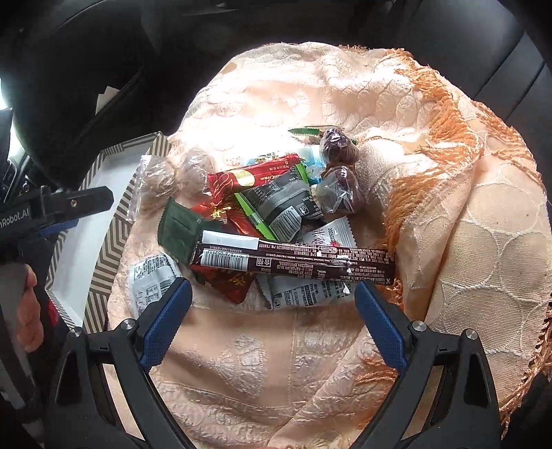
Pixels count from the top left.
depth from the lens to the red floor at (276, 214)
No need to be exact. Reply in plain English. I can't see the red floor here.
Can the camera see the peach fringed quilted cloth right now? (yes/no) yes
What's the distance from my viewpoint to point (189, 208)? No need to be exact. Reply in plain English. The z-distance from the camera to point (189, 208) is 20cm.
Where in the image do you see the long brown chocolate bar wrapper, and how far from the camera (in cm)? (293, 259), 14cm
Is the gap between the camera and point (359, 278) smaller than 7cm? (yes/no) no
